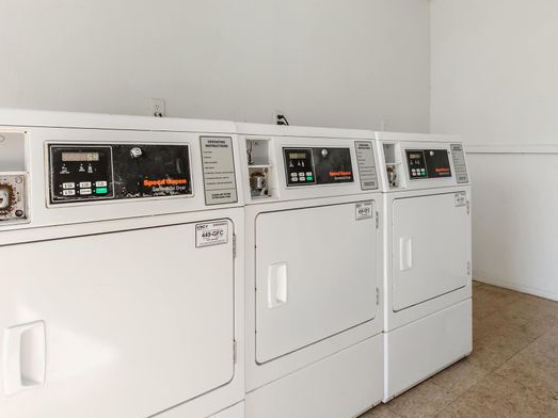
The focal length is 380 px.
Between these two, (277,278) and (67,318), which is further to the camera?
(277,278)

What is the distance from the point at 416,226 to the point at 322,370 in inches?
35.3

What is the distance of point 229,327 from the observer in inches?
54.9

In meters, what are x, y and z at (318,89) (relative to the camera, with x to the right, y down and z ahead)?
(0.30, -0.92, 2.90)

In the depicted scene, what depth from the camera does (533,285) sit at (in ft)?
11.4

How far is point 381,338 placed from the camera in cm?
196

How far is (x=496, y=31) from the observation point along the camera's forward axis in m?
3.51

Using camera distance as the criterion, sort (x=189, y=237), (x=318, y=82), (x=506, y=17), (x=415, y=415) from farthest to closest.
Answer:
(x=506, y=17) > (x=318, y=82) > (x=415, y=415) > (x=189, y=237)

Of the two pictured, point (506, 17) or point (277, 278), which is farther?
point (506, 17)

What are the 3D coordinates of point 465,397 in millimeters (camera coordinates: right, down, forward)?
(987, 994, 2076)

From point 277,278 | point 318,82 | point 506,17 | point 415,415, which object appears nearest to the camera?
point 277,278

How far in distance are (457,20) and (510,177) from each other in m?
1.63

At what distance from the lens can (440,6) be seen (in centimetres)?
384

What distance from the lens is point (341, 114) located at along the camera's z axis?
308 centimetres

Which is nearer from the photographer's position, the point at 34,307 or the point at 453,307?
the point at 34,307

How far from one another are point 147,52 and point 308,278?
150 centimetres

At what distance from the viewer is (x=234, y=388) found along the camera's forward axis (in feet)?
4.64

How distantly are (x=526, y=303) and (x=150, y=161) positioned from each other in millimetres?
3427

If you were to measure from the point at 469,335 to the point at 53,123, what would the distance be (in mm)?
2526

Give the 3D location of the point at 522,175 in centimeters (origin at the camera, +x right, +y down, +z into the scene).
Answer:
(218, -31, 346)

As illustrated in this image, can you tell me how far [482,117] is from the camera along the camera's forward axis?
368 centimetres

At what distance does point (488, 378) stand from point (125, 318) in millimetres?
2084

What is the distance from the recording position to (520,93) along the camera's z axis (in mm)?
3411
